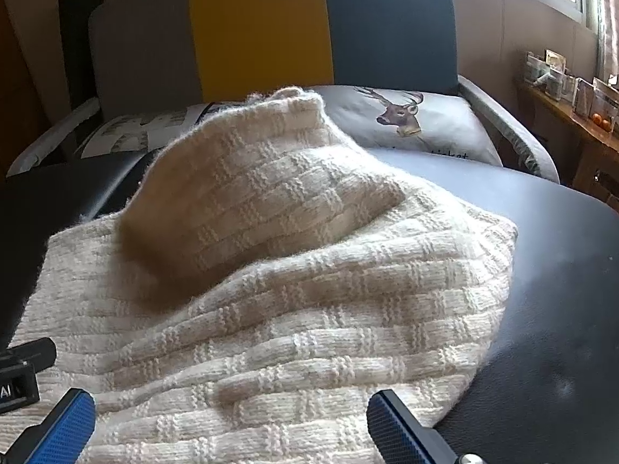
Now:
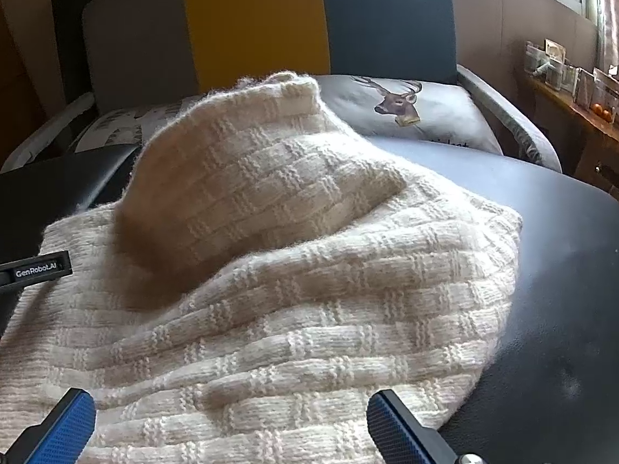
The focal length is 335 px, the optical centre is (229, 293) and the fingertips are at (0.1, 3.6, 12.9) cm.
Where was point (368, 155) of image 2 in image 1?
[369, 168]
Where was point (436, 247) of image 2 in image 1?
[432, 256]
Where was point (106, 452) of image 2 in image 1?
[120, 449]
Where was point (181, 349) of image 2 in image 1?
[190, 350]
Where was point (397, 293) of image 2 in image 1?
[395, 298]
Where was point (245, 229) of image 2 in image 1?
[251, 238]
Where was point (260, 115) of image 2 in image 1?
[268, 129]
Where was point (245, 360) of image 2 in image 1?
[253, 359]
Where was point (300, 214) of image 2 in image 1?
[304, 224]
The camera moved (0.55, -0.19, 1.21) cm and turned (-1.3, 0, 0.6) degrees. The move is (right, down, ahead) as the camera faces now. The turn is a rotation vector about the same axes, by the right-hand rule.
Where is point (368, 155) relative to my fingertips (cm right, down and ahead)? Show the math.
Match in image 1: (369, 168)
Lens distortion: too large to triangulate
Estimated depth: about 19.6 cm
Right of the camera: about 9.3 cm
Down from the camera: about -9.2 cm
From the fingertips = (right, down, depth) - fingertips = (9.3, -9.2, 19.6) - (0.1, 3.6, 12.9) = (9.2, -12.8, 6.7) cm
Between the fingers? no
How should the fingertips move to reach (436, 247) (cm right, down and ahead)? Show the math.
Match in image 1: (432, 256)
Lens distortion: too large to triangulate
Estimated depth: about 16.4 cm
Right of the camera: about 11.9 cm
Down from the camera: about -2.7 cm
From the fingertips = (right, down, depth) - fingertips = (11.9, -2.7, 16.4) - (0.1, 3.6, 12.9) = (11.8, -6.3, 3.5) cm
Between the fingers? no
